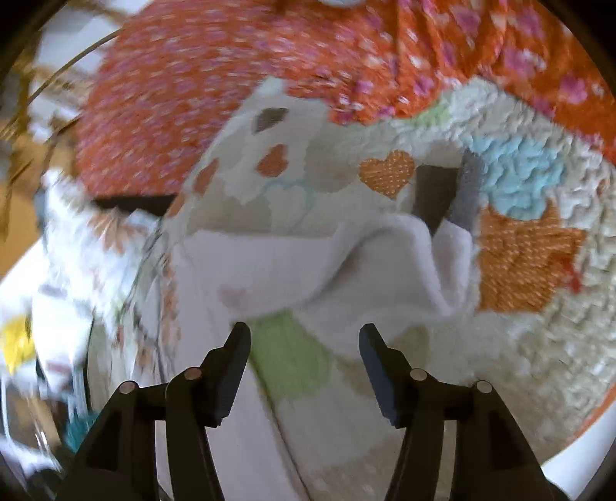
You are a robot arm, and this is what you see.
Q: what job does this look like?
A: Probably picking up or folding pale cloth
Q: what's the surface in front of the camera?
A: It looks like a bed covered with a patterned, patchwork-style quilt.
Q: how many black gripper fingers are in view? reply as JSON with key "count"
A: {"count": 2}
Q: What is the depth value of the spot at (347, 262)?
A: 21.1 centimeters
Q: What distance separates the surface at (141, 176) from the camera?
A: 46.2 centimeters
Q: What is the depth value of the surface at (398, 192)?
A: 20.2 centimeters
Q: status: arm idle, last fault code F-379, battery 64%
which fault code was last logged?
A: F-379
Q: Taking depth into account, what's the distance between the spot at (347, 262) and the surface at (280, 455)?
A: 20.9 centimeters
